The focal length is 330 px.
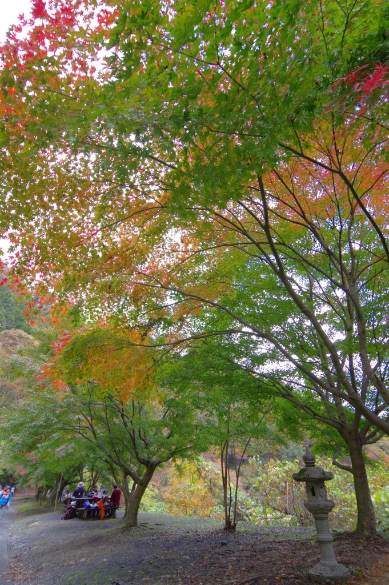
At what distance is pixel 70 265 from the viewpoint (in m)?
4.77

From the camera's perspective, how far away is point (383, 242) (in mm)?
3770

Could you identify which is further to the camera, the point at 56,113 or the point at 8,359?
the point at 8,359

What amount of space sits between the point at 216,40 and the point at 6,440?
12618 mm

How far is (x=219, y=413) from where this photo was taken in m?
8.95

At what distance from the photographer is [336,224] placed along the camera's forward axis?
6.20m

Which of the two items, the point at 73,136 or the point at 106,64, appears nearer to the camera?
the point at 106,64

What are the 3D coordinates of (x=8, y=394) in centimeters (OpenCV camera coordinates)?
(-1124, 617, 1992)

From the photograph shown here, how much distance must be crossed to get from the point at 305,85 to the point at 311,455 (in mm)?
4814

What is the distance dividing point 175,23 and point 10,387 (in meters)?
21.0

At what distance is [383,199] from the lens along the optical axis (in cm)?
531

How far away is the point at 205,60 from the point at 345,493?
41.6ft

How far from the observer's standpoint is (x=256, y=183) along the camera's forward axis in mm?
5191

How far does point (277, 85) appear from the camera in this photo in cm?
289

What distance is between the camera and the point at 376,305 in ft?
19.1

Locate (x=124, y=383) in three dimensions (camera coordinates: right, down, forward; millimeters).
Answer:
(-1156, 1500, 5418)

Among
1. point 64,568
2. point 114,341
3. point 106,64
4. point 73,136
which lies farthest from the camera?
point 64,568

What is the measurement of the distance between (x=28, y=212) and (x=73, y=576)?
6.18 meters

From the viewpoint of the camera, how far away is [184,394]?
788 cm

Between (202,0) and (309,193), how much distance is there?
378cm

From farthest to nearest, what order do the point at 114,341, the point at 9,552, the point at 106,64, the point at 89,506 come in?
1. the point at 89,506
2. the point at 9,552
3. the point at 114,341
4. the point at 106,64

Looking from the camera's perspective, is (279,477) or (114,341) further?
(279,477)

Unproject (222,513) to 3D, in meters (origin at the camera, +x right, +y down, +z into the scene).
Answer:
(1.14, 9.05, 13.45)
